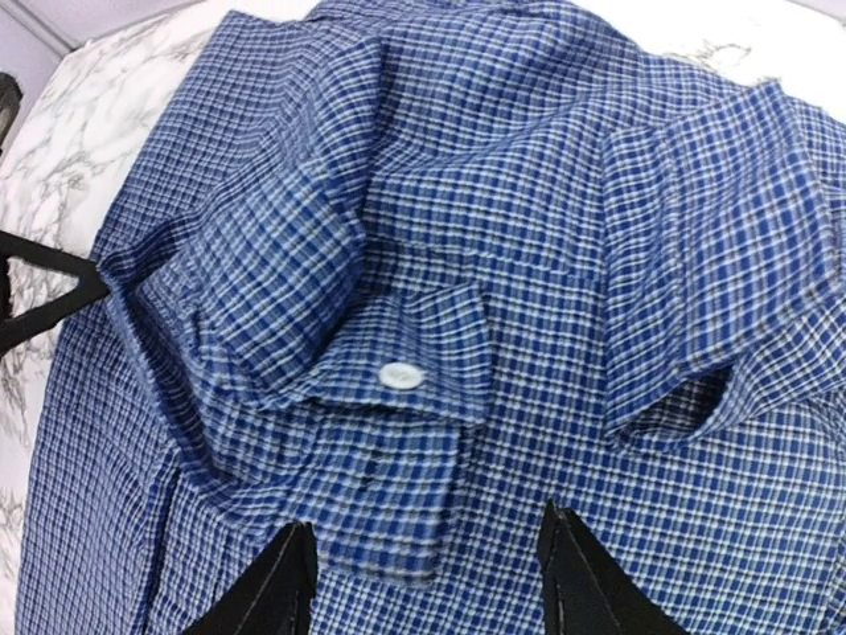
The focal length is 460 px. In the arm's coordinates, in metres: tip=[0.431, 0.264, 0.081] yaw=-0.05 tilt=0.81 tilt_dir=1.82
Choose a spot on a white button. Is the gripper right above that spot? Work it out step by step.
White button: at (401, 376)
Going straight down, the gripper lands at: (439, 531)
Error right in the picture ≈ -0.012 m
Error up in the picture ≈ 0.044 m
Picture right, in the arm's axes = (cos(yaw), sin(yaw)) = (cos(-0.05), sin(-0.05)) = (0.999, -0.050)
Picture up, in the arm's axes = (-sin(yaw), cos(yaw)) = (0.050, 0.999)
Move = error right * picture right + error up * picture up = -0.012 * (0.999, -0.050) + 0.044 * (0.050, 0.999) = (-0.010, 0.045) m
Target = tip + move = (0.431, 0.264) + (-0.010, 0.045) = (0.421, 0.309) m
Length of the move = sqrt((-0.010)^2 + 0.045^2) = 0.046 m
Lined up (within 0.02 m)? 0.046 >= 0.02, so no
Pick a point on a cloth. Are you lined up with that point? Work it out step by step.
Cloth: at (492, 197)
Going straight down, the gripper lands at: (439, 531)
Error right in the picture ≈ 0.016 m
Error up in the picture ≈ 0.118 m
Picture right, in the arm's axes = (cos(yaw), sin(yaw)) = (cos(-0.05), sin(-0.05)) = (0.999, -0.050)
Picture up, in the arm's axes = (-sin(yaw), cos(yaw)) = (0.050, 0.999)
Move = error right * picture right + error up * picture up = 0.016 * (0.999, -0.050) + 0.118 * (0.050, 0.999) = (0.022, 0.117) m
Target = tip + move = (0.431, 0.264) + (0.022, 0.117) = (0.453, 0.381) m
Length of the move = sqrt(0.022^2 + 0.117^2) = 0.119 m
Lined up (within 0.02 m)? 0.119 >= 0.02, so no
